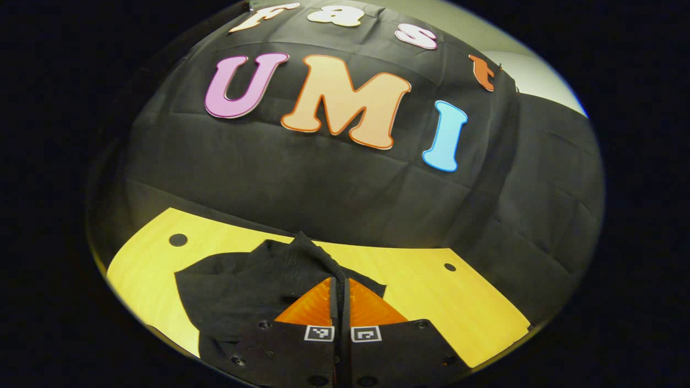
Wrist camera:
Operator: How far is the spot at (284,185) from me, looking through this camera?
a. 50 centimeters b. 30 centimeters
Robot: a. 50 centimeters
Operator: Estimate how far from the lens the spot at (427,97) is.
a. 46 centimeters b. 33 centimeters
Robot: a. 46 centimeters
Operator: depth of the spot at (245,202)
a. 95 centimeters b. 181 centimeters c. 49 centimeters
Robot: c. 49 centimeters
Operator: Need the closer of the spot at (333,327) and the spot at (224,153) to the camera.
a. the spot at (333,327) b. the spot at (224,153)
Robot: a. the spot at (333,327)
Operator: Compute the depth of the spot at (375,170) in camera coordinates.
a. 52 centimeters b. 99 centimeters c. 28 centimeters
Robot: a. 52 centimeters
